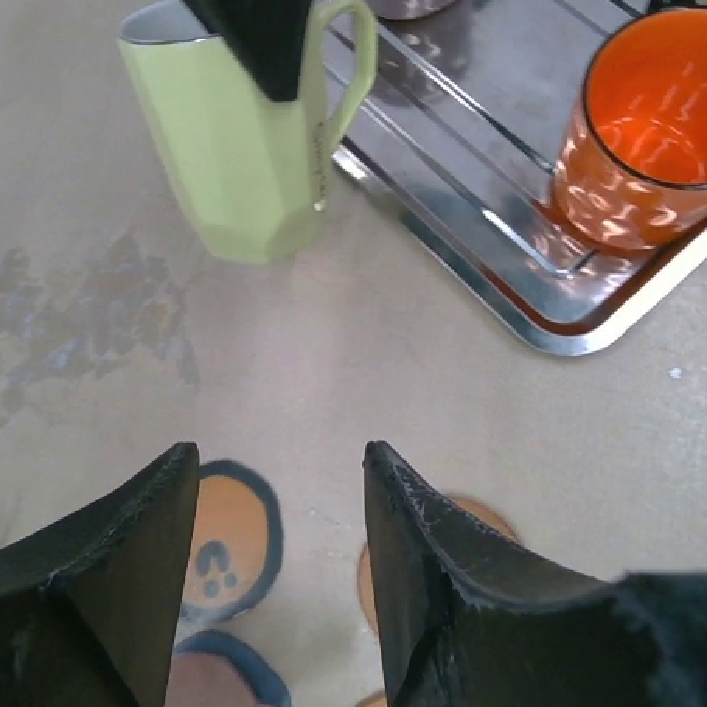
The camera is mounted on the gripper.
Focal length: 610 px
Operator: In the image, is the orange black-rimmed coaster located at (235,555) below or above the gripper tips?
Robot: Below
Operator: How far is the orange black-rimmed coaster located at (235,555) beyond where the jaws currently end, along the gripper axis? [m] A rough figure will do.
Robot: About 0.07 meters
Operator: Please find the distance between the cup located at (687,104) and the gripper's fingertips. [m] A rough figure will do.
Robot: About 0.30 meters
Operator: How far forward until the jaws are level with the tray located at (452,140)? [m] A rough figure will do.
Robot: About 0.26 meters
